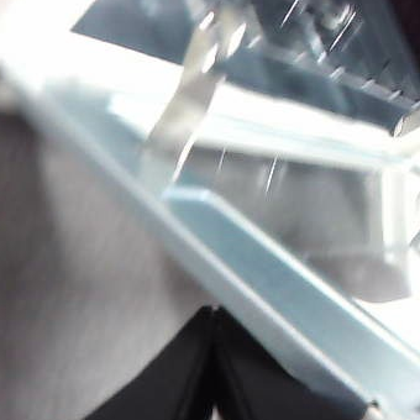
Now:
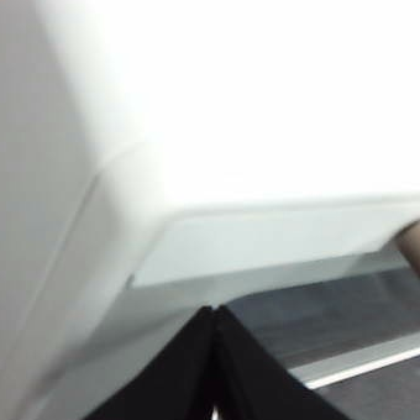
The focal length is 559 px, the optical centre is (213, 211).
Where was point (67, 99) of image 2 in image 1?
out of view
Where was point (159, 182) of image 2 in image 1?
out of view
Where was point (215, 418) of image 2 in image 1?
on the gripper
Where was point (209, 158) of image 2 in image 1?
out of view
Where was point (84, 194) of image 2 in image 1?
out of view
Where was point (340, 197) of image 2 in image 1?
out of view
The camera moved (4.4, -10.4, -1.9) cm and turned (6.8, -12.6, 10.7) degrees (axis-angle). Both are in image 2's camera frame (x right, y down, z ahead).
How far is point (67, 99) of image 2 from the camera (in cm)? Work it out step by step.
Same point in image 1: out of view, so can't triangulate
Depth ~ 10.4 cm
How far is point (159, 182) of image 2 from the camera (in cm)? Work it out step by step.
Same point in image 1: out of view, so can't triangulate
Depth ~ 9.2 cm
